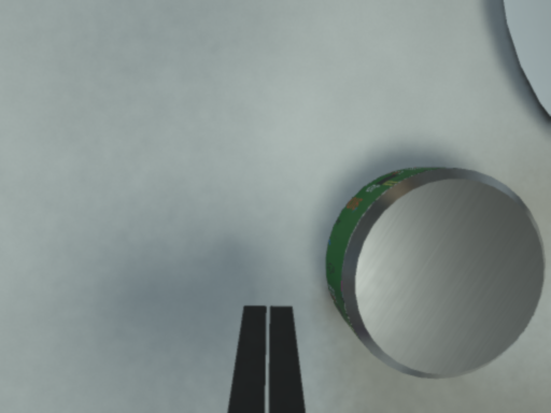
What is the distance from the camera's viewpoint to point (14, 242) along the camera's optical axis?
6.90 inches

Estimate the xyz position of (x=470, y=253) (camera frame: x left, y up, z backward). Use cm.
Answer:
(-7.5, -1.8, -16.3)

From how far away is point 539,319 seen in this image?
0.687 feet

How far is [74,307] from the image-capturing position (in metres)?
0.181

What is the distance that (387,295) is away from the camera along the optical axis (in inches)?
6.32

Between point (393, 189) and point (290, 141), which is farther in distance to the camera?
point (290, 141)

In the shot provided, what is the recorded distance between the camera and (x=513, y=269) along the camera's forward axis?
16.6cm

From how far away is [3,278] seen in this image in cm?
17.6

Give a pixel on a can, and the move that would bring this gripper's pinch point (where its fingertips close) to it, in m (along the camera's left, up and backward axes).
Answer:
(436, 269), offset (-0.064, 0.014, -0.027)

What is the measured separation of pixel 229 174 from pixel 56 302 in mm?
91

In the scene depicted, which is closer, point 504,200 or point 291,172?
point 504,200

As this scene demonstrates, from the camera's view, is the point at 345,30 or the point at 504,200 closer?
the point at 504,200

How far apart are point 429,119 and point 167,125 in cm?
11.6

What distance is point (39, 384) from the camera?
182 mm

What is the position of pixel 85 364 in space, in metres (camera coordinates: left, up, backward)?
(0.082, -0.068, -0.184)

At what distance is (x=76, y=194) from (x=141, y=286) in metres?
0.047

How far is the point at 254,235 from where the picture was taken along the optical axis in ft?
0.615

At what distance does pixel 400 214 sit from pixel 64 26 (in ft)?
0.497
